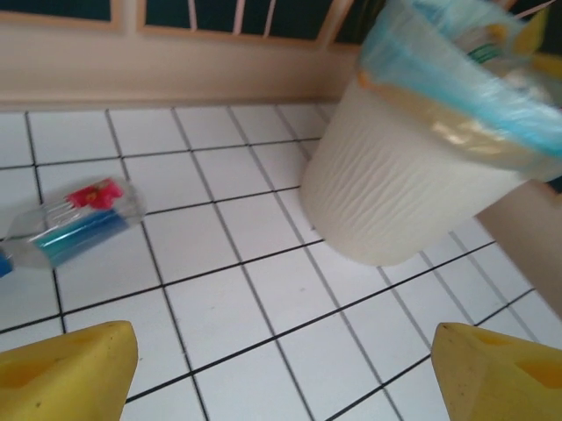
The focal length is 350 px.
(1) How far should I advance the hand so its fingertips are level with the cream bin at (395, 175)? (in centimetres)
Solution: I'd say 27.8 centimetres.
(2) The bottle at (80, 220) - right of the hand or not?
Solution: nope
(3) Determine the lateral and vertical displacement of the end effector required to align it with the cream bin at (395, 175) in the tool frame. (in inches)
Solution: It's 4.7 inches right and 2.2 inches down in the gripper's frame.
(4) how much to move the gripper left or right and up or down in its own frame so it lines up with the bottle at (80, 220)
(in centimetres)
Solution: In the end effector's frame, pointing the fingers straight at the bottle at (80, 220) calls for a shift of 21.1 centimetres left and 9.6 centimetres down.
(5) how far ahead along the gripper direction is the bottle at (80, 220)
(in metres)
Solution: Around 0.250 metres to go.
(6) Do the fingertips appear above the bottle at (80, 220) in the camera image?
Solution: Nope.
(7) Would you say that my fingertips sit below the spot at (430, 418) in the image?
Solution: Nope.
